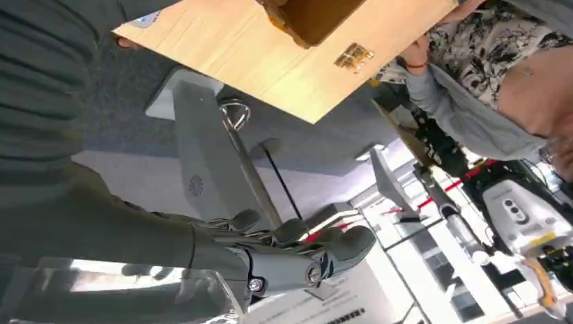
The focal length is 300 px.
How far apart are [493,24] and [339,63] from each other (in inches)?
16.73

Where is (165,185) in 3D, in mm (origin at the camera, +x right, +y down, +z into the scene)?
(-900, 176, 2230)

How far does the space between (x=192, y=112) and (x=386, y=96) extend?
192.0 centimetres

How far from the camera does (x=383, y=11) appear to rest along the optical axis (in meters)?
0.489

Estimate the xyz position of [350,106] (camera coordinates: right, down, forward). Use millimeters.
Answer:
(556, -482, 2646)

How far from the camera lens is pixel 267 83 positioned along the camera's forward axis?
517 millimetres

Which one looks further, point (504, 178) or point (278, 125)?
point (278, 125)

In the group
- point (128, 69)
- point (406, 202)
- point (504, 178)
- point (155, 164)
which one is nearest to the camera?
point (128, 69)

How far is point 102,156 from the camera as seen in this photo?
1.635 meters

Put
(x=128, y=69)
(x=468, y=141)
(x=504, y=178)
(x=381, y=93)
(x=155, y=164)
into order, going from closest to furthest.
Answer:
1. (x=468, y=141)
2. (x=128, y=69)
3. (x=504, y=178)
4. (x=155, y=164)
5. (x=381, y=93)

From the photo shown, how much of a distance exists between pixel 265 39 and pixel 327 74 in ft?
0.585

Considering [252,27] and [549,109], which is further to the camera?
[549,109]

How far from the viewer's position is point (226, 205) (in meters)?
1.165

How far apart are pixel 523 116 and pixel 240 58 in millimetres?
675

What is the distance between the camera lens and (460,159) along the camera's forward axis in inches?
66.58

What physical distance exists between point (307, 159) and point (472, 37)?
255.6cm

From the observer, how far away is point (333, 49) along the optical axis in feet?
1.699

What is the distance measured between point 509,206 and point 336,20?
1.698 metres

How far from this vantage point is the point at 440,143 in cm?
177.6

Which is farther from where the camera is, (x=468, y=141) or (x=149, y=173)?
(x=149, y=173)

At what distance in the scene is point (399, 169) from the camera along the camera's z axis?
5440 mm

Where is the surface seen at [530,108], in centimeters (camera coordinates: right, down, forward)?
(55.6, -12.2, 68.5)

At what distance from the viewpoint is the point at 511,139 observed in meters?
0.740
